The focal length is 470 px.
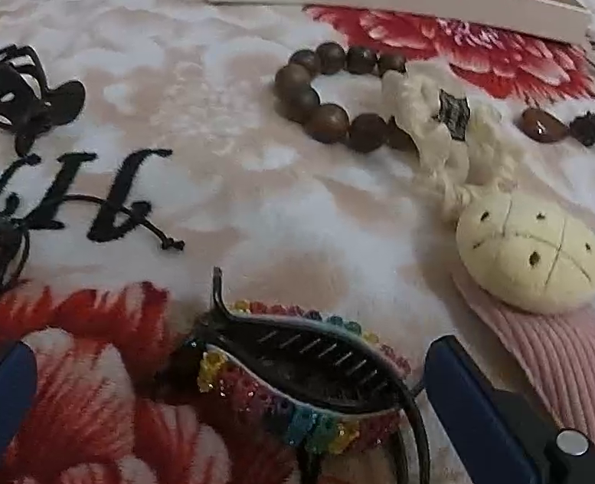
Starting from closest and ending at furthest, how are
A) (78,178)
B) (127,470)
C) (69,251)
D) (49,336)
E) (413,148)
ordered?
(127,470) → (49,336) → (69,251) → (78,178) → (413,148)

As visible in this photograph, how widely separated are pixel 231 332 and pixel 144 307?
43 mm

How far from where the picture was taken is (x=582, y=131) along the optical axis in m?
0.251

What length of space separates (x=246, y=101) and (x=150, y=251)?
0.354 feet

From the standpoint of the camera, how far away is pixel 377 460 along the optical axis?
0.129 metres

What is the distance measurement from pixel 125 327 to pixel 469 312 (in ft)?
0.395

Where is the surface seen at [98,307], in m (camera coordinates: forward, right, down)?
(0.154, -0.069, 0.023)

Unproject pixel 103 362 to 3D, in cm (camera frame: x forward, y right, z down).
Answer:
(13.9, -6.1, 3.9)

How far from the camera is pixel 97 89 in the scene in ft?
0.791

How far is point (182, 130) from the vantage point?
224 mm

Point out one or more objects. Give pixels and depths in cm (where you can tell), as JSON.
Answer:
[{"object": "cream plush charm", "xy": [527, 252], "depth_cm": 13.5}, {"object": "wooden bead bracelet", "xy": [325, 95]}, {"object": "pink ribbed band", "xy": [566, 375]}]

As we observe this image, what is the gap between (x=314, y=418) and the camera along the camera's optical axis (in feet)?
0.393

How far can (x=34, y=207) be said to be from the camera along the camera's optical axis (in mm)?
183

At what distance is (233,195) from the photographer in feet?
0.648

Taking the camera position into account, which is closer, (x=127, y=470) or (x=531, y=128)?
(x=127, y=470)

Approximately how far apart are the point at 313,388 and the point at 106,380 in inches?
2.52

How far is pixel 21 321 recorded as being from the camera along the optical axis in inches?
5.62

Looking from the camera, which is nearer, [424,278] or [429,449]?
[429,449]
